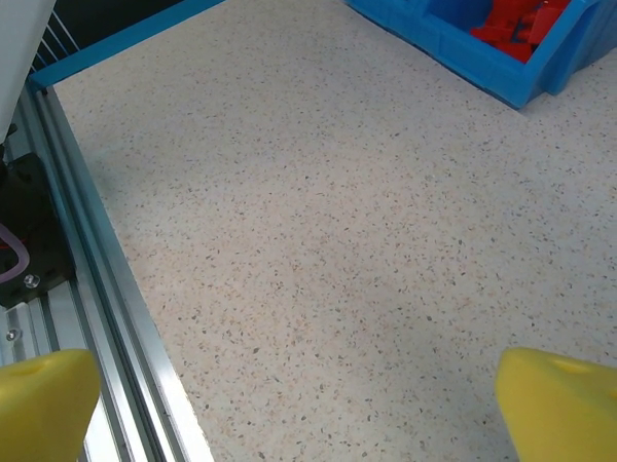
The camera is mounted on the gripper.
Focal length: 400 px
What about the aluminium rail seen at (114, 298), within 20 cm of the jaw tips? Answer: No
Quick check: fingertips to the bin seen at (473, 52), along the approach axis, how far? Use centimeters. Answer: 36
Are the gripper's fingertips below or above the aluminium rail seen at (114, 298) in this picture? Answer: Below
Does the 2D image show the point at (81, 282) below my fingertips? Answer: No
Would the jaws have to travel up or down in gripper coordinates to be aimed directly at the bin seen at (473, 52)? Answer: up
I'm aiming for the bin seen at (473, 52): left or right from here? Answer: right
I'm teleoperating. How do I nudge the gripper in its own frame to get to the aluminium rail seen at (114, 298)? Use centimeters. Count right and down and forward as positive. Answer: -16, 16, 23
